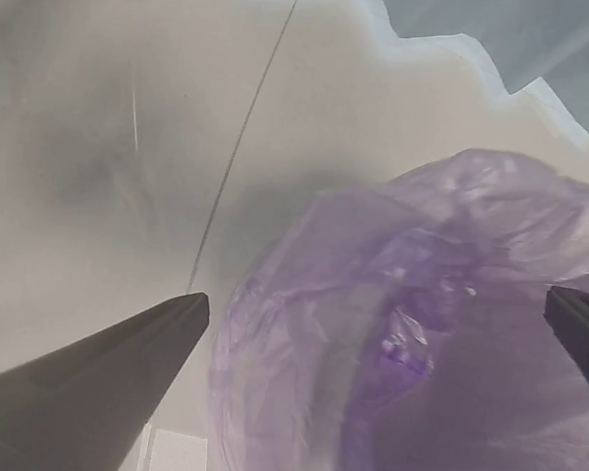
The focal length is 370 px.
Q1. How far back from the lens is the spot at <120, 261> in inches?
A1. 12.5

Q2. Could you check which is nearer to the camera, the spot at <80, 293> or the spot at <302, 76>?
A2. spot at <80, 293>

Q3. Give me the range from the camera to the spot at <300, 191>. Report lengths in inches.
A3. 14.9

